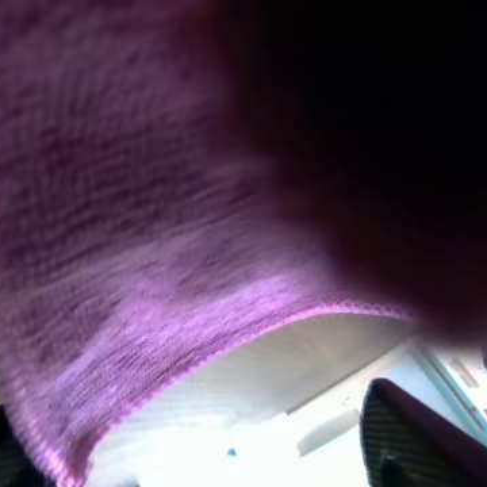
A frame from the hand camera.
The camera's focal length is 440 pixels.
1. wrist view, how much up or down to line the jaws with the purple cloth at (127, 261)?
up 3.6 cm
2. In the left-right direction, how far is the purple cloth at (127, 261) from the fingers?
left 1.3 cm
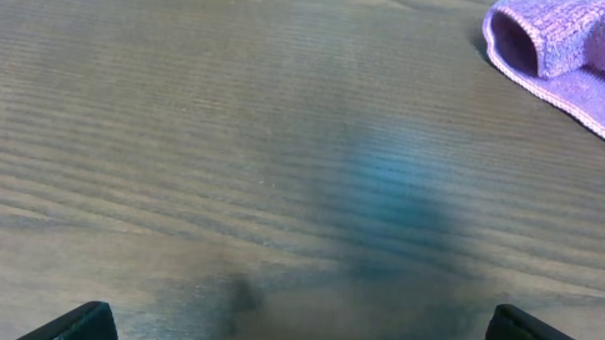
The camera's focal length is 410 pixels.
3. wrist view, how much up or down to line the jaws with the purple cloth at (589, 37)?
up 4.6 cm
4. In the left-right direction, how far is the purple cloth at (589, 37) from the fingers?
right 16.3 cm
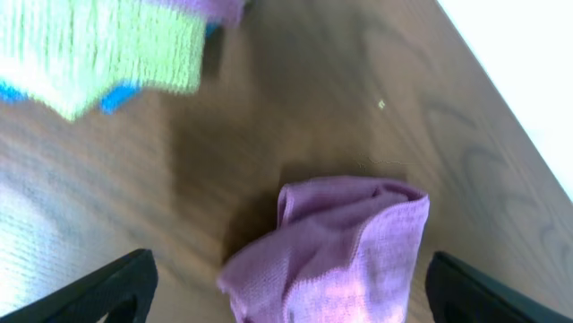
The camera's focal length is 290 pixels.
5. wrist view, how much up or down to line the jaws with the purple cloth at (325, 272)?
down 7.9 cm
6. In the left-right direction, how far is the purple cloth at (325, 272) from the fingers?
right 2.5 cm
